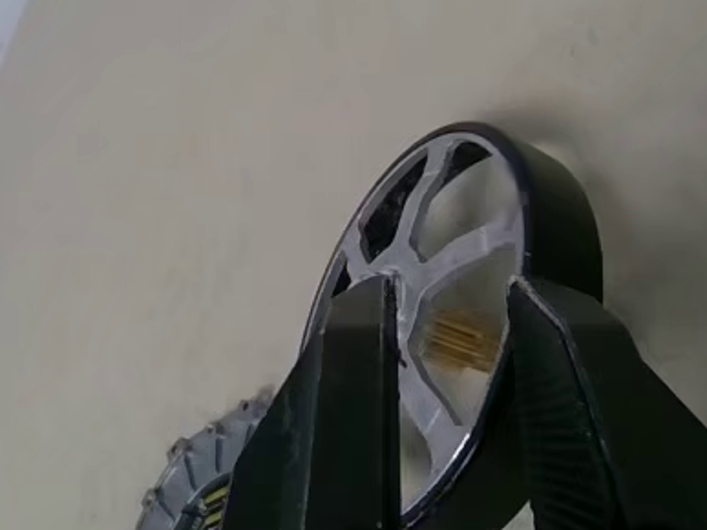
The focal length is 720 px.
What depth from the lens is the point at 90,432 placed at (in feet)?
0.989

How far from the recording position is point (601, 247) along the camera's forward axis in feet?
0.414

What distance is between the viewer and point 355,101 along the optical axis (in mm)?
199

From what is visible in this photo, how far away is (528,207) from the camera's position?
0.375 ft

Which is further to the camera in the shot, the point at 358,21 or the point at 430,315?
the point at 358,21

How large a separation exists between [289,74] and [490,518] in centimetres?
16.4

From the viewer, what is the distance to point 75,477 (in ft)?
0.996

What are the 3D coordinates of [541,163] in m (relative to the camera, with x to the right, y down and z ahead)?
(0.033, -0.018, 0.125)

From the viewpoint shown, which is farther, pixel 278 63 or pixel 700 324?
pixel 278 63

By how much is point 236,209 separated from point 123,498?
0.374 feet

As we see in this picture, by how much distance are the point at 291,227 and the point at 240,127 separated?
0.186ft

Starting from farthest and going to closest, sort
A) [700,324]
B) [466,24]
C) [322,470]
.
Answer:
[466,24] > [700,324] > [322,470]

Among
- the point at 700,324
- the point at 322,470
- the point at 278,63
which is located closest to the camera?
the point at 322,470

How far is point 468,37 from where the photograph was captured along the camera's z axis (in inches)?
6.62

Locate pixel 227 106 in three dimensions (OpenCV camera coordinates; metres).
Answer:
(-0.046, -0.058, 0.263)

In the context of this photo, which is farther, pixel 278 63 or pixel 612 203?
pixel 278 63

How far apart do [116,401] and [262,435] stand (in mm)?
234

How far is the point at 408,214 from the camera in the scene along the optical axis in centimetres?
14.5

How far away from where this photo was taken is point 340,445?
66 millimetres

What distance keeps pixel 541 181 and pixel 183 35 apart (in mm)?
233

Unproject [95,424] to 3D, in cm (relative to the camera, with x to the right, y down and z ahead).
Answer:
(-10.4, 6.5, 29.8)

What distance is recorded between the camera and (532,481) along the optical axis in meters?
0.083

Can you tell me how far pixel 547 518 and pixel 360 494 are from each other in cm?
2.7
